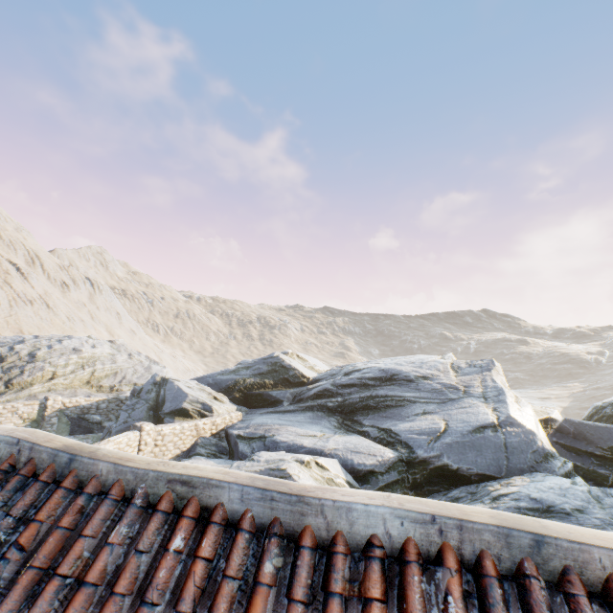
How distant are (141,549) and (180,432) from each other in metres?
14.8

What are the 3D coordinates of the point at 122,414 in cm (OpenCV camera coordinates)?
(-1018, 595, 1692)

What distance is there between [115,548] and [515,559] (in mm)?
2181

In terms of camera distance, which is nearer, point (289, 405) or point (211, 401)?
point (211, 401)

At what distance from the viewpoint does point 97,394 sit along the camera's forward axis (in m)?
22.6

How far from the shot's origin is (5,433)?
2.38 metres

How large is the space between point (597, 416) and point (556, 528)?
20549 mm

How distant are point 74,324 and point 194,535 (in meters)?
70.6

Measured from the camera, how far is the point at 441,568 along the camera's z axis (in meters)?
1.57

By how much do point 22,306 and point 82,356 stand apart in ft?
120

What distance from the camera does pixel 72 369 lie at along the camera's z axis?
24000 millimetres

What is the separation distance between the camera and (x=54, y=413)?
17656 mm

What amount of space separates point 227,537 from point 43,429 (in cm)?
2182

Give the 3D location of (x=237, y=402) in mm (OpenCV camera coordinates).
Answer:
(-4811, 6669, 21234)

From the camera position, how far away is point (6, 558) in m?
1.75

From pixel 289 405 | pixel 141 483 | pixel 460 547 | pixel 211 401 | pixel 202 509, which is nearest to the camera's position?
pixel 460 547

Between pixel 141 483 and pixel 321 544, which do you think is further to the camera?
pixel 141 483

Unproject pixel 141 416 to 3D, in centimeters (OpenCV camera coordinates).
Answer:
(-894, 593, 1658)

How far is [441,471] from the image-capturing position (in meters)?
11.6

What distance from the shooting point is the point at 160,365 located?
99.3 ft

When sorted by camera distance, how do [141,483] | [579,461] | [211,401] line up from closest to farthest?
[141,483]
[579,461]
[211,401]

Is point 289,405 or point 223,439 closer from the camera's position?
point 223,439

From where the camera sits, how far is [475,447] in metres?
11.7
